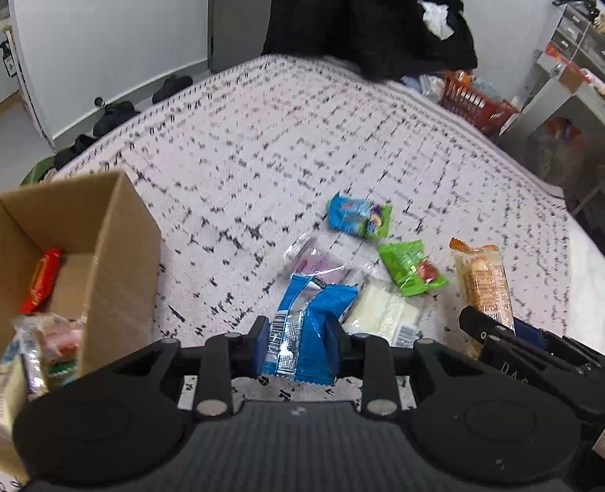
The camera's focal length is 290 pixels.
The blue snack packet at (311, 320) appears at a camera distance of 14.3 cm.
Of the blue-green packet at (359, 215) and the patterned bed cover at (260, 148), the shallower in depth is the blue-green packet.
The picture puts the open cardboard box at (117, 235) at a depth of 14.6 cm.
From where the picture was taken, pixel (368, 413) is about 5.8 cm away.
From where the picture was taken, the white packet at (382, 312) is about 20.8 cm away.
Taking depth into account, the blue snack packet at (311, 320) and the red basket at (472, 102) are 52.4 cm apart.
